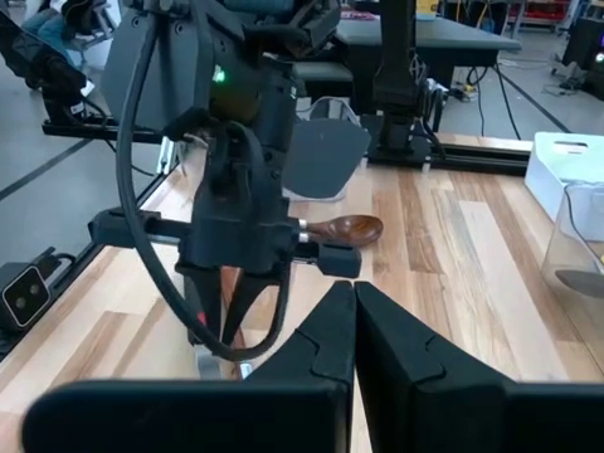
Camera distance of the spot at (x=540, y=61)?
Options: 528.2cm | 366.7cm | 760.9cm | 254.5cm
528.2cm
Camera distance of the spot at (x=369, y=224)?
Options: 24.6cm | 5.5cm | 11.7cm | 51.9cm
51.9cm
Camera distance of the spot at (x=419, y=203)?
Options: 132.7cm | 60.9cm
60.9cm
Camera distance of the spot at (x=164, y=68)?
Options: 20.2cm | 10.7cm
20.2cm
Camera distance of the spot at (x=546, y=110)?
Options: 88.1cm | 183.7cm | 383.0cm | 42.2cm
383.0cm
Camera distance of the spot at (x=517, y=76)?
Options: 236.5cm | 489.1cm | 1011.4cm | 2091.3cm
489.1cm
